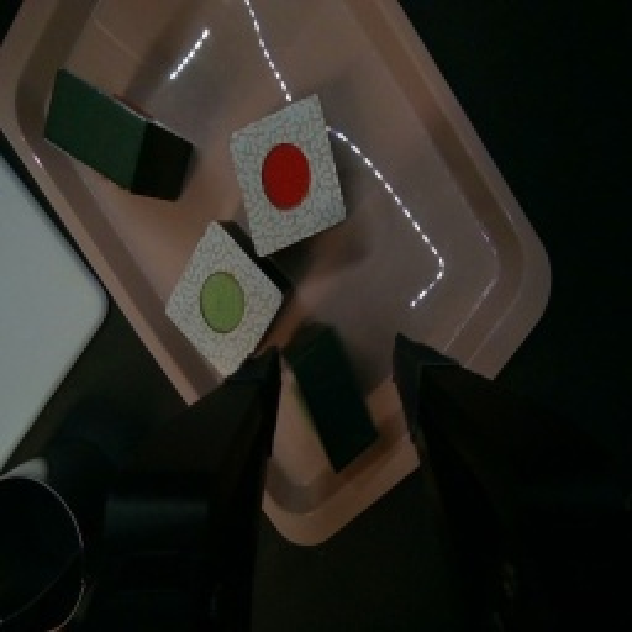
Estimate the camera's range to the pink tray at [371, 201]. I need it in centimeters. Answer in a sentence.
Answer: From the lens, the pink tray at [371, 201] is about 16.5 centimetres away.
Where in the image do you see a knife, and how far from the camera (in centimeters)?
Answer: I can't answer that: there isn't a knife in the photo.
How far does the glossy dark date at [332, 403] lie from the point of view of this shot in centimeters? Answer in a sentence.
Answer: I can't spot any glossy dark date.
depth from camera for the dark green block at [119, 132]
I need it in centimeters. Answer in a sentence.
Answer: The dark green block at [119, 132] is at a depth of 13.0 centimetres.
